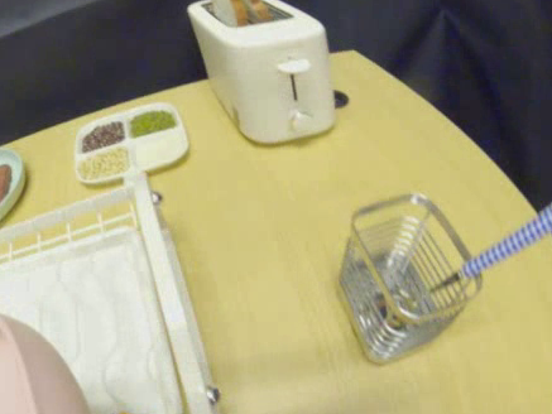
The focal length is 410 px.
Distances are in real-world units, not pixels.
Measured point to point, point 267,211 and point 385,235 are 152 mm apart.
The z-distance from the camera to point 70,239 is 405 mm.
distance from point 292,200 to point 148,171 is roughly 185 mm
Measured from the camera, point 385,235 is 328 mm away.
The camera sees point 292,200 at a depth of 447 mm.
The distance separating point 70,239 and point 353,107 is roughly 430 mm.
